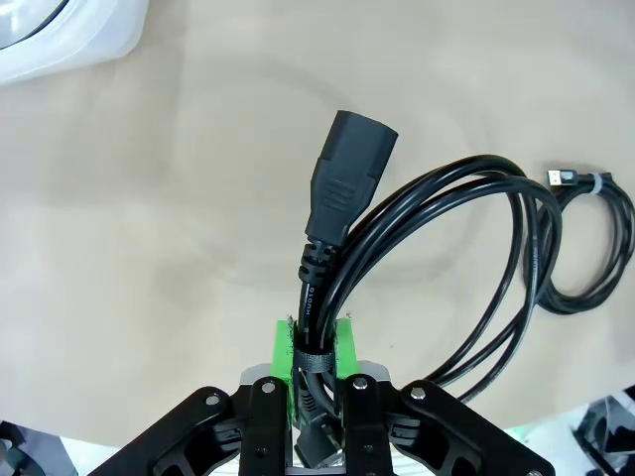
How far into the scene is the spot at pixel [557, 75], counting from the camera? Answer in inches. No need to be exact. -> 10 in
Can you estimate how far the spot at pixel [141, 453] is from the spot at pixel [378, 230]? Answer in inches. No need to be exact. -> 4 in
I'd like the distance from the camera to the spot at pixel [378, 230]. Answer in inches. No need to be exact. -> 5 in
Find which of the spot at pixel [418, 89] and the spot at pixel [344, 332] lies farther from the camera. -> The spot at pixel [418, 89]
